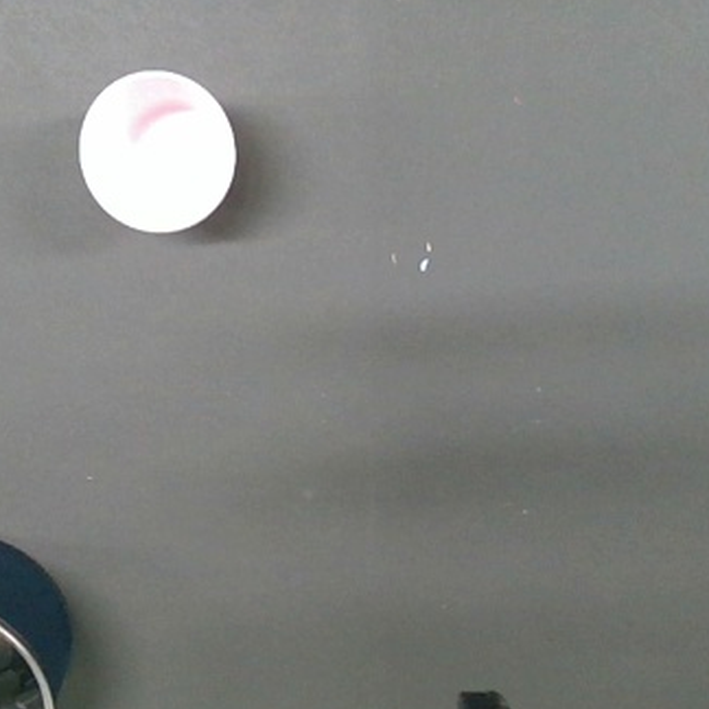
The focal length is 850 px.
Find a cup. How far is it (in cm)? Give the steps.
Pixel: (158, 152)
Endpoints: (157, 71), (157, 233)
Size in pixels = 233 - 71 = 162 px
Real size ~ 8.5 cm
Depth = focal length * real size / size in pixels = 850 * 8.5 / 162 = 44.6 cm
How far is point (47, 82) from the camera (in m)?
0.476
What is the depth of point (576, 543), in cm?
57.9
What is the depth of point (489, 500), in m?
0.567
